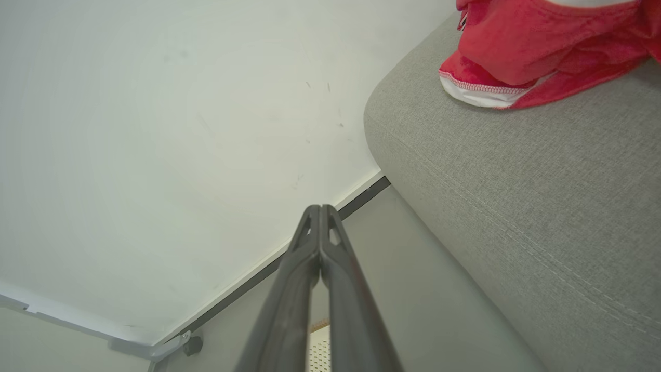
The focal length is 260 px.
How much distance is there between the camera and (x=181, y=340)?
0.859 m

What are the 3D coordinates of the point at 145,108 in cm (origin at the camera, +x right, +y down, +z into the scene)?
(-39.4, -16.5, 54.3)

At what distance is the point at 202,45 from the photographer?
0.507 meters

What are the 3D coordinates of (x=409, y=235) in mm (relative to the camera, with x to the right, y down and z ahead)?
(198, 123, 627)

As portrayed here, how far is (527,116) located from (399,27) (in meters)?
0.439

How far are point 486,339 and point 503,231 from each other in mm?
323

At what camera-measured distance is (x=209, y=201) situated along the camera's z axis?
67.7 centimetres

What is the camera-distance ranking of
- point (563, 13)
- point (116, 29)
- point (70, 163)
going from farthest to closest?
point (70, 163) → point (116, 29) → point (563, 13)

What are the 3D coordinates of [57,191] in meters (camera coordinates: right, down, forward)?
(-0.670, 0.012, 0.592)

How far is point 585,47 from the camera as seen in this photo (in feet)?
0.559

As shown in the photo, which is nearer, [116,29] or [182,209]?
[116,29]

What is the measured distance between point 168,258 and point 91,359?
41.8 centimetres

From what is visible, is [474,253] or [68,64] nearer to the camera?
[474,253]

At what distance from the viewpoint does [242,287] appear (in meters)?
0.863

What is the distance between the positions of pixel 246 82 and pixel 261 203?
312 mm

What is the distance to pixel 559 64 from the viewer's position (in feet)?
0.603

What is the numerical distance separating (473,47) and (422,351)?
19.06 inches

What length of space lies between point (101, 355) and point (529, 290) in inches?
45.60

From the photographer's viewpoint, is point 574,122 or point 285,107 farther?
point 285,107

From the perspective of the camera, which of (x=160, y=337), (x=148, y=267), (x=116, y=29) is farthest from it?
(x=160, y=337)

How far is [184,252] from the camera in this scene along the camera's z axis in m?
0.749

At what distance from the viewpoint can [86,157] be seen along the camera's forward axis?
22.33 inches

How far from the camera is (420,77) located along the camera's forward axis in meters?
0.362
